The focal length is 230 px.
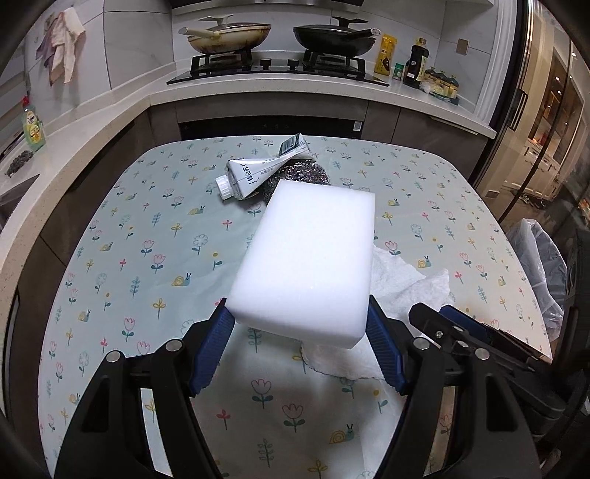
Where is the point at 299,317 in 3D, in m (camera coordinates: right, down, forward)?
(0.001, 0.036, 0.100)

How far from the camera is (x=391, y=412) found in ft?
0.422

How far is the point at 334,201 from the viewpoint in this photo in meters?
0.142

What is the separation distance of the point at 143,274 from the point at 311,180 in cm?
20.9

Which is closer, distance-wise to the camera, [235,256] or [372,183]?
[235,256]

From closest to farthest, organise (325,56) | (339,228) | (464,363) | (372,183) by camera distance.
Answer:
1. (464,363)
2. (339,228)
3. (372,183)
4. (325,56)

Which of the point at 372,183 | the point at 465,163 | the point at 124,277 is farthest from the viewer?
the point at 465,163

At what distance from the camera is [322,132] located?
2.175 ft

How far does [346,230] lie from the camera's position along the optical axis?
0.128 metres

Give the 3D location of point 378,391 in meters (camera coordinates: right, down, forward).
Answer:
(0.065, 0.120, 0.142)

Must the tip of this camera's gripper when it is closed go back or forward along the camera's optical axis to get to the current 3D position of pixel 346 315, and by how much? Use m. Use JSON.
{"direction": "back", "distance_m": 0.032}

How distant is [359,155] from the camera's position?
14.33 inches

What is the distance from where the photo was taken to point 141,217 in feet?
0.823

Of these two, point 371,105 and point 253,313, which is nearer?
point 253,313

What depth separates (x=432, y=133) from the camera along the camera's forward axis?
664mm

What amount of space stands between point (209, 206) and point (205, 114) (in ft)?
1.573

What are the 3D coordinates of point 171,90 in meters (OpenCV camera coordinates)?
(-0.358, -0.427, 0.475)

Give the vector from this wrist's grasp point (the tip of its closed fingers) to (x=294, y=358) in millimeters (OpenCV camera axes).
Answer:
(-1, 58, 30)

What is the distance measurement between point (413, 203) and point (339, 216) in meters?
0.213

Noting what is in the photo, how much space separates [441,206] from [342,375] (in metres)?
0.281

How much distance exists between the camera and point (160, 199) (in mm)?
275

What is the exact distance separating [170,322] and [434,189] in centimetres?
40.1

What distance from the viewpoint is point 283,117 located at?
2.011 feet

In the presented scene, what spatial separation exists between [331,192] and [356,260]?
0.175ft

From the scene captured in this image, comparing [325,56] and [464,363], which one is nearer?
[464,363]

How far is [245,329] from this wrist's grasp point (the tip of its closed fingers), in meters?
0.072

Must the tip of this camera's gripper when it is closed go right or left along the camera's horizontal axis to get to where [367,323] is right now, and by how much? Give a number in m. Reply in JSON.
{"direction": "right", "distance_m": 0.036}
